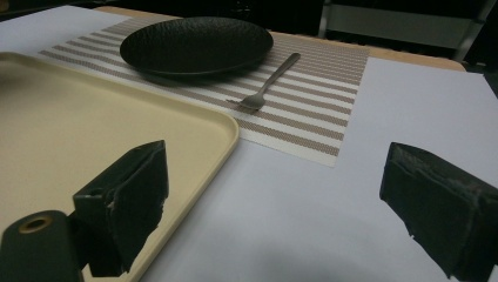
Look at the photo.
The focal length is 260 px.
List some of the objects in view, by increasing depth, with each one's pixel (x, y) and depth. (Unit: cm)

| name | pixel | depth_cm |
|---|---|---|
| beige tray | [60, 127] | 24.2 |
| striped placemat | [305, 114] | 26.5 |
| silver fork | [256, 101] | 27.9 |
| black plate | [202, 45] | 37.9 |

